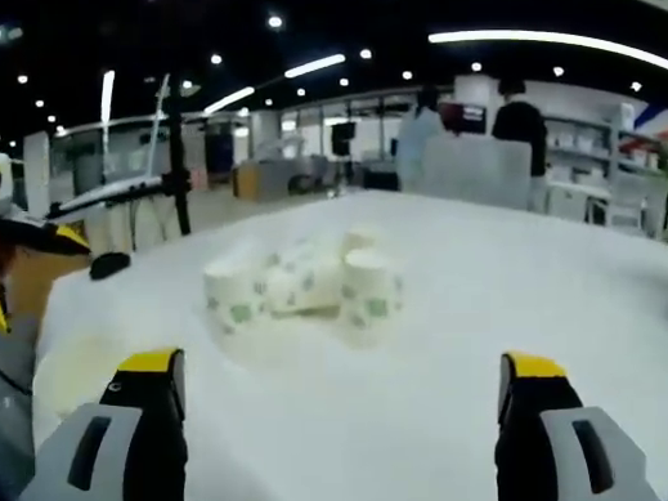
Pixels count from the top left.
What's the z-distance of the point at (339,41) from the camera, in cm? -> 329.4
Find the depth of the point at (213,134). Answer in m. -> 4.799
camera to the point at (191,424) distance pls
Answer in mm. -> 154
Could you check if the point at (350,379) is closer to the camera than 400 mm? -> Yes
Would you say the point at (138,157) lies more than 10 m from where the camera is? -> No
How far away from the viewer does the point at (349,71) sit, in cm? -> 467.3
